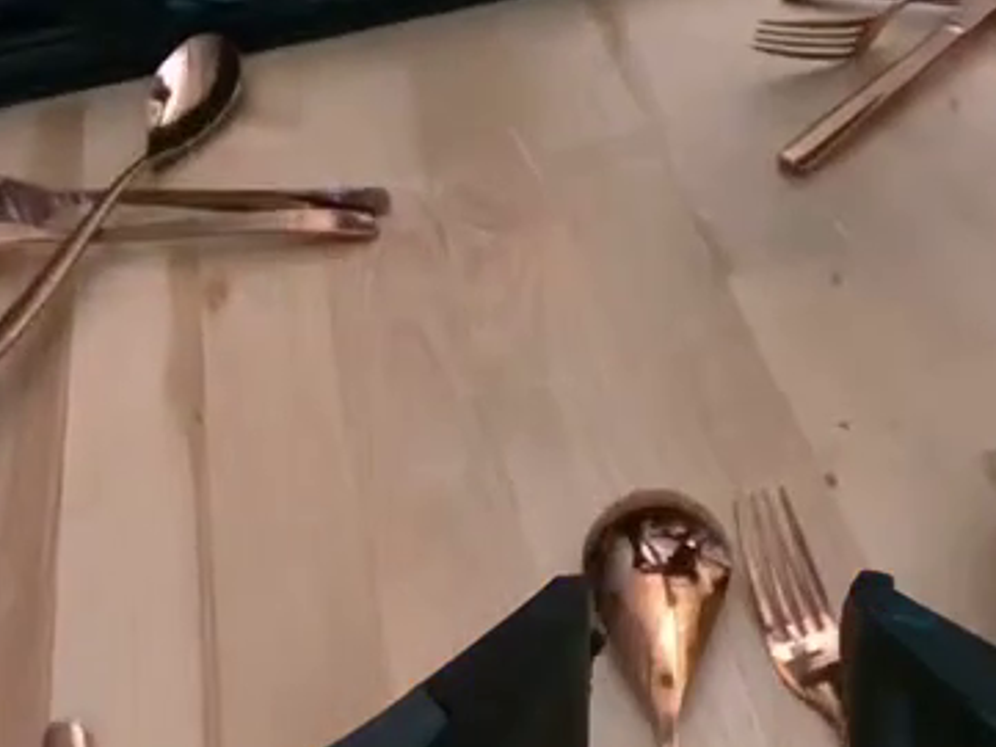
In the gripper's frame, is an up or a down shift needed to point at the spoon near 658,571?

Down

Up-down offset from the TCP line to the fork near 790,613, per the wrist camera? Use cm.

7.6 centimeters down

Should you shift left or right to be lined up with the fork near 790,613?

Right

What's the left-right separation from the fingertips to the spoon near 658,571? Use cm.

0.4 centimeters to the left

